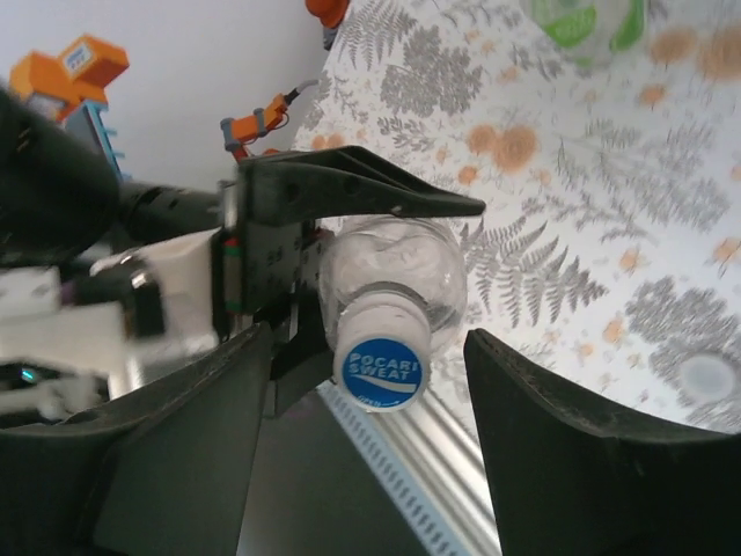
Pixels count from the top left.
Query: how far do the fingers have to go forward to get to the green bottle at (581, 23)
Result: About 26.4 cm, forward only.
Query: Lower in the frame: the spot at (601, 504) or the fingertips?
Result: The spot at (601, 504) is lower in the frame.
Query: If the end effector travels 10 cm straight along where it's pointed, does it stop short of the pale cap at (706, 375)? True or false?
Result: false
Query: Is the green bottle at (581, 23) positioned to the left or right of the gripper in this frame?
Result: Pretty sure it's right.
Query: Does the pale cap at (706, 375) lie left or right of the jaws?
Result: Going by the photo, right.
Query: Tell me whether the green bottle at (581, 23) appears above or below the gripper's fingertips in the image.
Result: In the image, the green bottle at (581, 23) is above the gripper's fingertips.
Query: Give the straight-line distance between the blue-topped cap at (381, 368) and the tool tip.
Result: Something like 1.7 cm.
